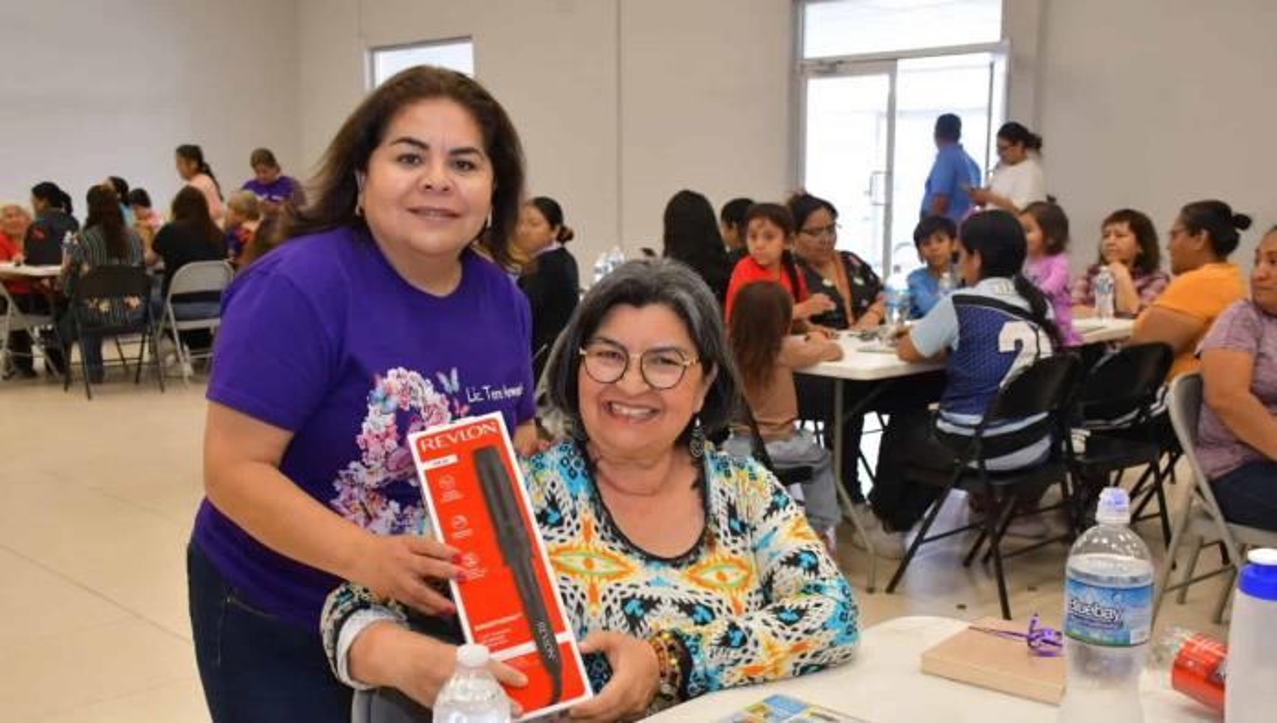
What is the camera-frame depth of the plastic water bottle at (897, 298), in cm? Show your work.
Opposite edges: (898, 264), (894, 323)
Real size parallel to the image plane ≈ 27.2 cm
Size in pixels = sqrt((898 - 894)^2 + (323 - 264)^2) = 59 px
Focal length ≈ 1210 px
Distance = focal length * real size / size in pixels = 1210 * 27.2 / 59 = 557.8 cm
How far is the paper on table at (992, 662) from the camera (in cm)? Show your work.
Opposite edges: (924, 652), (1063, 686)
Real size parallel to the image plane ≈ 18.3 cm
Size in pixels = sqrt((1063 - 924)^2 + (686 - 652)^2) = 143 px
Distance = focal length * real size / size in pixels = 1210 * 18.3 / 143 = 154.8 cm
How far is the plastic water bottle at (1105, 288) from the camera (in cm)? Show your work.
Opposite edges: (1104, 265), (1105, 318)
Real size parallel to the image plane ≈ 24.8 cm
Size in pixels = sqrt((1105 - 1104)^2 + (318 - 265)^2) = 53 px
Distance = focal length * real size / size in pixels = 1210 * 24.8 / 53 = 566.2 cm
